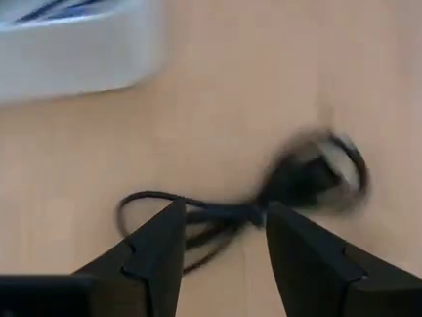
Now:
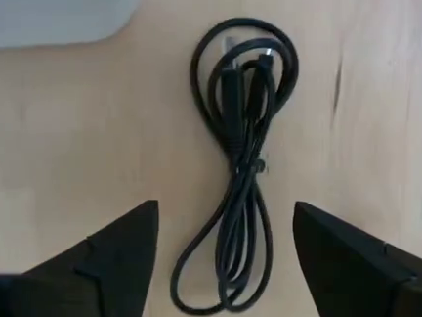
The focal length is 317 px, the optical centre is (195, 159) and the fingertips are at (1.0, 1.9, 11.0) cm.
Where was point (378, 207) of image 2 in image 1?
[398, 238]
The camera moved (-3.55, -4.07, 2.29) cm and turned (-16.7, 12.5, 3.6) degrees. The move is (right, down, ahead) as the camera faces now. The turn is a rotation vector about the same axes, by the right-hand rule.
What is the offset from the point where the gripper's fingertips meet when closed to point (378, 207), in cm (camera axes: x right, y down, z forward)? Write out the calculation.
In image 1: (398, 238)
Lens distortion: small
Without the rotation = (398, 238) rotated by (16.7, -12.5, -3.6) degrees = (309, 131)
Shift in y = 131 − 207 = -76 px
Pixels from centre = 131 − 159 = -28 px
Depth = (focal length × move down − pixels from centre × move ahead) ÷ shift = (317 × (-4.07) − (-28) × 2.29) ÷ (-76) = (-1290.19 − (-64.12)) ÷ (-76) = -1226.07 ÷ (-76) = 16.1 cm
Right of the camera = (x − centre x) × depth ÷ focal length = (378 − 195) × 16.1 ÷ 317 = 9.3 cm
Down from the camera = (y − centre y) × depth ÷ focal length = (207 − 159) × 16.1 ÷ 317 = 2.4 cm
Offset = (right, down, depth) − fingertips = (9.3, 2.4, 16.1) − (1.0, 1.9, 11.0) = (8.3, 0.5, 5.1) cm
Between the fingers? no
